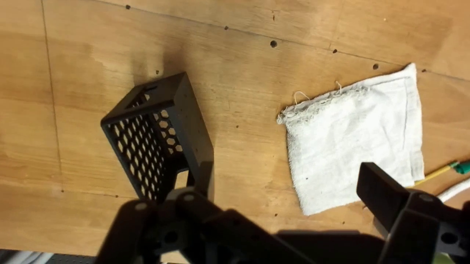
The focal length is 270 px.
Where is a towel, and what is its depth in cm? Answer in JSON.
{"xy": [356, 125], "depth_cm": 42.6}
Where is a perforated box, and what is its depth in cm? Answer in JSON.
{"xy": [152, 125], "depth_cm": 40.1}
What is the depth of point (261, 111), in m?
0.419
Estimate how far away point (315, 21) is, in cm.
36.9
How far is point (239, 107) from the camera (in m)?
0.414
